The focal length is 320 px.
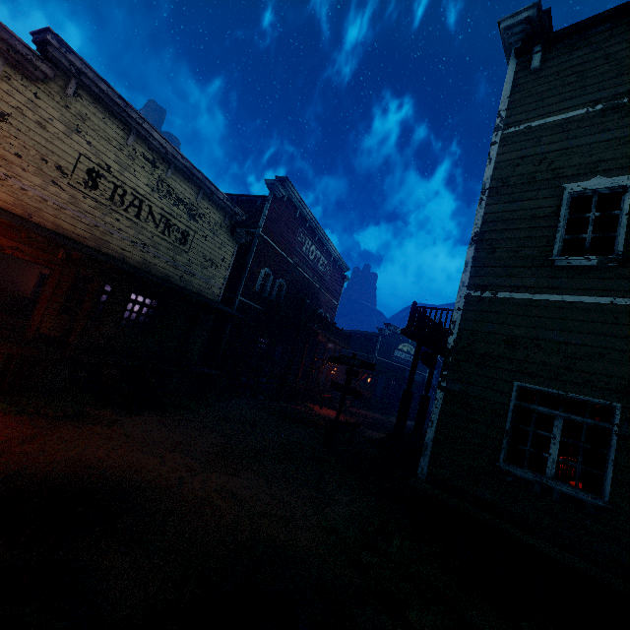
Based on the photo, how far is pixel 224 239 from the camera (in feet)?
51.4

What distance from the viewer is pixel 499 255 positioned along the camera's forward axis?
6.61 meters

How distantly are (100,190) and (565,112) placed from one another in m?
12.7

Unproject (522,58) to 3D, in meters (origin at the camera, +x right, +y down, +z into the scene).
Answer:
(4.99, -6.18, 7.59)

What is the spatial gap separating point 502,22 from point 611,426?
31.3 ft

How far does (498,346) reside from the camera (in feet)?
20.1

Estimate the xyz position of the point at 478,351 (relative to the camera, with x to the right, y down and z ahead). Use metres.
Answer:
(3.28, 0.74, 6.31)

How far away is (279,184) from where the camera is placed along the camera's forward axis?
1852 centimetres

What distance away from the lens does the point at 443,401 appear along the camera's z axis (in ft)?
21.3

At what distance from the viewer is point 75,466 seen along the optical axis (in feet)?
17.0

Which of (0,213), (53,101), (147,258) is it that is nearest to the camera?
(0,213)

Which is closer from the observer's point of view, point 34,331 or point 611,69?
point 611,69

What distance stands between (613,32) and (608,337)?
641cm

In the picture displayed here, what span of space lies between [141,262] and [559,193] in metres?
12.7

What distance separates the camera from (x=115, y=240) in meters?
10.9

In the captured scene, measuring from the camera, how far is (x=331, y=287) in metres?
30.0

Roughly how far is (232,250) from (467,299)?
12.6 meters

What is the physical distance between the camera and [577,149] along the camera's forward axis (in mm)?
6266

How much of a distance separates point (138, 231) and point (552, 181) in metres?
12.4

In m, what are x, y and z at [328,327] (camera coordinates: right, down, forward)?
(0.95, 0.88, 22.59)

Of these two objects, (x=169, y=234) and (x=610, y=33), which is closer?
(x=610, y=33)

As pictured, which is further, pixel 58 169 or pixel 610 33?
pixel 58 169

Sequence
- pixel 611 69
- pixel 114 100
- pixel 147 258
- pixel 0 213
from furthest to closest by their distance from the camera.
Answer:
pixel 147 258 > pixel 114 100 > pixel 0 213 > pixel 611 69
